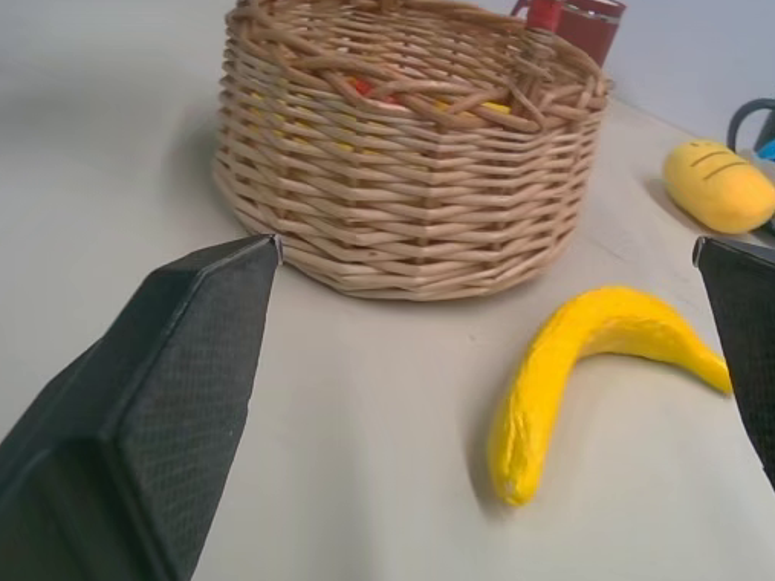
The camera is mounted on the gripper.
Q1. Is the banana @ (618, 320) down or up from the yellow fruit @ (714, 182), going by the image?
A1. Down.

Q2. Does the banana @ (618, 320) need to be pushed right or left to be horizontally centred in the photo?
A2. Left.

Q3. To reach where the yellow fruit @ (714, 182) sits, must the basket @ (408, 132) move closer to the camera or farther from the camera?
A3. Farther.

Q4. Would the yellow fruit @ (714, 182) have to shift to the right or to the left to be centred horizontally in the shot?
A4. Left.

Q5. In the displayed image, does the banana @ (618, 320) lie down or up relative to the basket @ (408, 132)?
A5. Down.

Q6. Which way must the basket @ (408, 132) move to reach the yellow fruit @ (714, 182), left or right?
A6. Right.

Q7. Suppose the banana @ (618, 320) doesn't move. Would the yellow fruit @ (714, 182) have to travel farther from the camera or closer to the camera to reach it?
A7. Closer.

